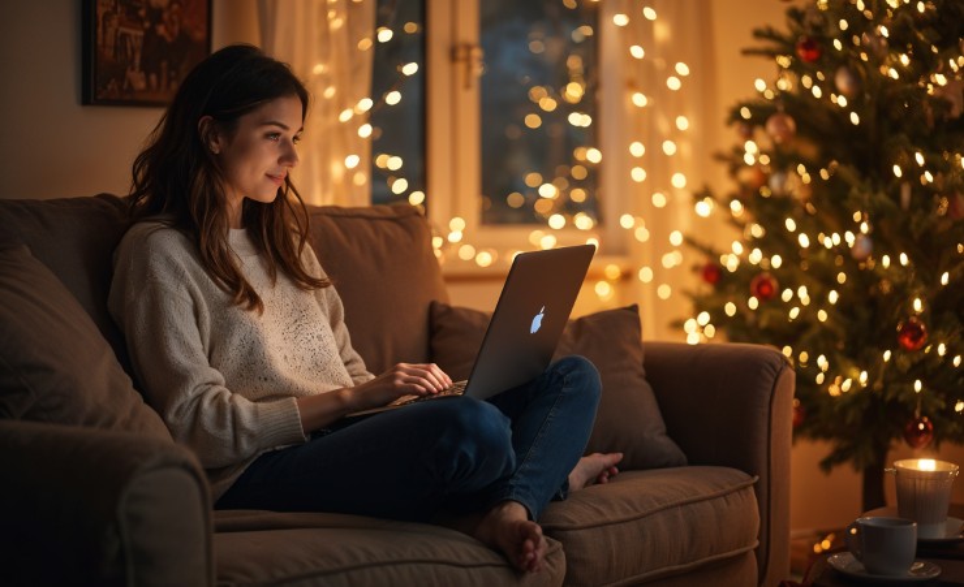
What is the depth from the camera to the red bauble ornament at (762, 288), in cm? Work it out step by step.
Edges: (750, 286), (778, 286)
True span across the view ≈ 7.1 cm
Apparent span = 778 − 750 = 28 px
Focal length ≈ 1250 px
Depth = focal length × true span / apparent span = 1250 × 7.1 / 28 = 317.0 cm
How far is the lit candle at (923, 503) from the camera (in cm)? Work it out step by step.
Edges: (923, 458), (923, 539)
True span across the view ≈ 13.4 cm
Apparent span = 539 − 458 = 81 px
Depth = focal length × true span / apparent span = 1250 × 13.4 / 81 = 206.8 cm
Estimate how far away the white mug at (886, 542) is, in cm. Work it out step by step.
Edges: (848, 546), (916, 546)
True span across the view ≈ 10.0 cm
Apparent span = 916 − 848 = 68 px
Depth = focal length × true span / apparent span = 1250 × 10.0 / 68 = 183.8 cm
